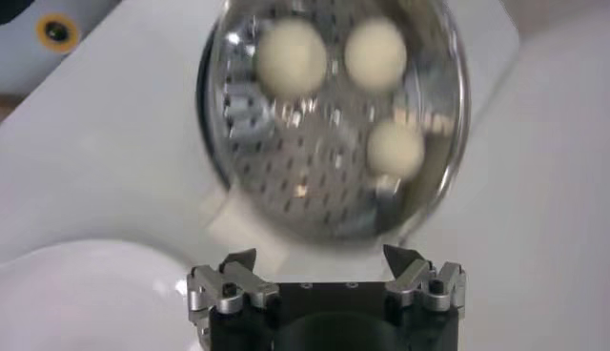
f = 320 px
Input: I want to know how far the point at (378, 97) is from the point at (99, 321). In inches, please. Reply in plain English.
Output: The distance is about 18.2 inches.
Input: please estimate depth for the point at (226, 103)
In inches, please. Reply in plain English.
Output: 12.4 inches, roughly.
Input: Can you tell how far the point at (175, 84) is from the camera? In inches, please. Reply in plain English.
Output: Close to 16.8 inches.
